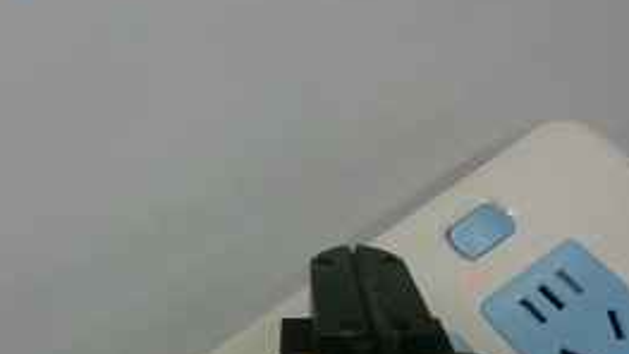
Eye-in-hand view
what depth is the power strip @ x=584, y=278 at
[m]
0.135 m
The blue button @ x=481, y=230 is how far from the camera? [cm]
14.4 cm
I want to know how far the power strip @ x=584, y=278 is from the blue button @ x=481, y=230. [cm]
2.9 cm
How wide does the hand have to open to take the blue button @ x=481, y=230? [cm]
1.1 cm
